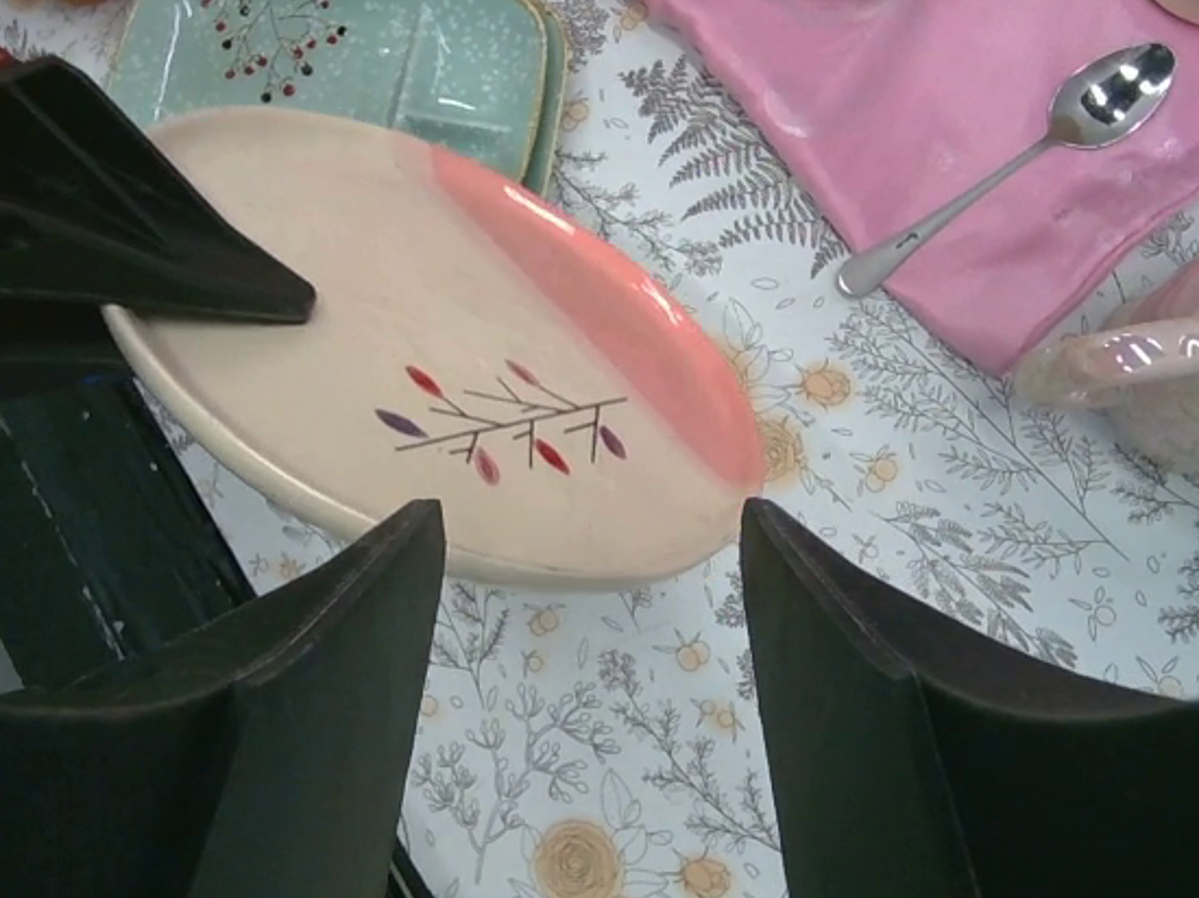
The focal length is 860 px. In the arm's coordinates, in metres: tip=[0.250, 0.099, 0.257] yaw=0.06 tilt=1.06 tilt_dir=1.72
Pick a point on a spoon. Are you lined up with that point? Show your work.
Spoon: at (1117, 90)
Spot straight below the gripper: (645, 537)
Error right in the picture ≈ 0.193 m
Error up in the picture ≈ 0.192 m
Picture right, in the arm's axes = (cos(yaw), sin(yaw)) = (cos(0.06), sin(0.06)) = (0.998, 0.060)
Picture up, in the arm's axes = (-sin(yaw), cos(yaw)) = (-0.060, 0.998)
Move = error right × picture right + error up × picture up = 0.193 × (0.998, 0.060) + 0.192 × (-0.060, 0.998) = (0.181, 0.203) m
New position = tip + move = (0.250, 0.099) + (0.181, 0.203) = (0.431, 0.302) m
Distance to move = √(0.181² + 0.203²) = 0.272 m
Lined up (within 0.02 m)? 0.272 ≥ 0.02, so no
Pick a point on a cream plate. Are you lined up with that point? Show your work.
Cream plate: at (489, 362)
Spot straight below the gripper: (645, 537)
Error right in the picture ≈ -0.048 m
Error up in the picture ≈ 0.053 m
Picture right, in the arm's axes = (cos(yaw), sin(yaw)) = (cos(0.06), sin(0.06)) = (0.998, 0.060)
Picture up, in the arm's axes = (-sin(yaw), cos(yaw)) = (-0.060, 0.998)
Move = error right × picture right + error up × picture up = -0.048 × (0.998, 0.060) + 0.053 × (-0.060, 0.998) = (-0.051, 0.050) m
New position = tip + move = (0.250, 0.099) + (-0.051, 0.050) = (0.199, 0.149) m
Distance to move = √((-0.051)² + 0.050²) = 0.071 m
Lined up (within 0.02 m)? 0.071 ≥ 0.02, so no
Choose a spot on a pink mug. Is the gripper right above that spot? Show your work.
Pink mug: at (1191, 367)
Spot straight below the gripper: (645, 537)
Error right in the picture ≈ 0.169 m
Error up in the picture ≈ 0.053 m
Picture right, in the arm's axes = (cos(yaw), sin(yaw)) = (cos(0.06), sin(0.06)) = (0.998, 0.060)
Picture up, in the arm's axes = (-sin(yaw), cos(yaw)) = (-0.060, 0.998)
Move = error right × picture right + error up × picture up = 0.169 × (0.998, 0.060) + 0.053 × (-0.060, 0.998) = (0.165, 0.063) m
New position = tip + move = (0.250, 0.099) + (0.165, 0.063) = (0.415, 0.162) m
Distance to move = √(0.165² + 0.063²) = 0.177 m
Lined up (within 0.02 m)? 0.177 ≥ 0.02, so no
